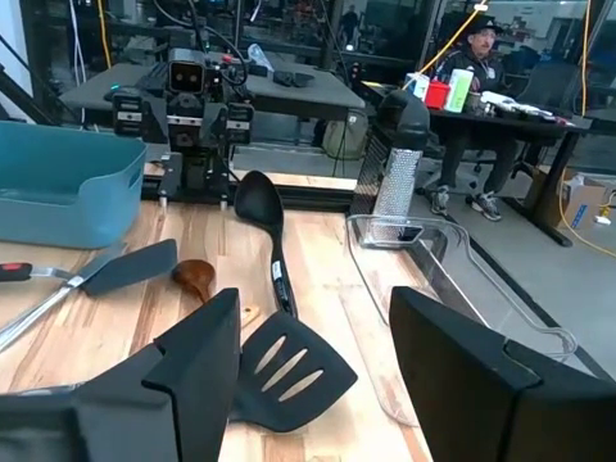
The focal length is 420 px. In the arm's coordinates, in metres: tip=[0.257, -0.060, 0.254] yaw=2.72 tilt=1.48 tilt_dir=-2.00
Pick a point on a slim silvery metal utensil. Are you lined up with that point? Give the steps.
Slim silvery metal utensil: at (1, 339)
Going straight down, the gripper lands: below the image
Offset right in the image: about -0.273 m
Offset up in the image: about 0.240 m
Image right, in the arm's axes = (cos(yaw), sin(yaw)) = (cos(2.72), sin(2.72)) = (-0.912, 0.409)
Image up, in the arm's axes = (-sin(yaw), cos(yaw)) = (-0.409, -0.912)
Move = offset right * image right + offset up * image up = -0.273 * (-0.912, 0.409) + 0.240 * (-0.409, -0.912) = (0.151, -0.331) m
Target = tip + move = (0.257, -0.060) + (0.151, -0.331) = (0.408, -0.391) m
Distance to move = sqrt(0.151^2 + (-0.331)^2) = 0.364 m
Lined up (within 0.02 m)? 0.364 >= 0.02, so no
